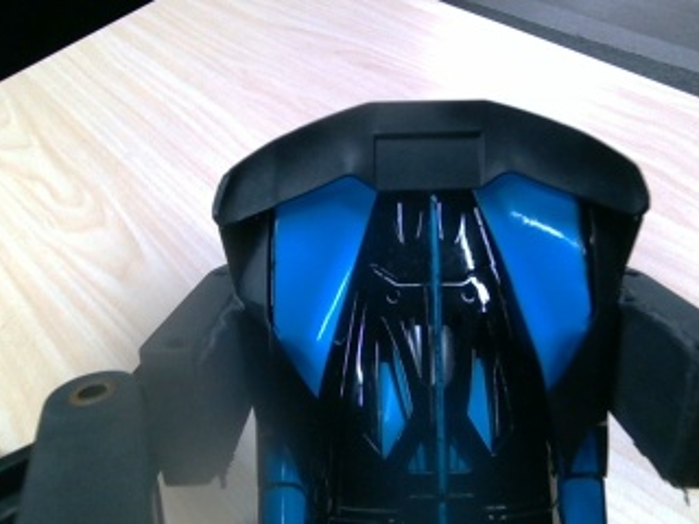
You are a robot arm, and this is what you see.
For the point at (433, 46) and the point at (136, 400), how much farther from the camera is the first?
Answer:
33.0 centimeters
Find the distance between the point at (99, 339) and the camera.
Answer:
28.0 centimeters
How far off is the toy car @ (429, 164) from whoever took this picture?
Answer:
7.0 centimeters
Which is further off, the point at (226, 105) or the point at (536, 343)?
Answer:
the point at (226, 105)
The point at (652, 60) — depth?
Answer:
147.1 centimeters
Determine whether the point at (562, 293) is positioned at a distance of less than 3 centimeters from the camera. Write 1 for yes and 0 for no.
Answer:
0
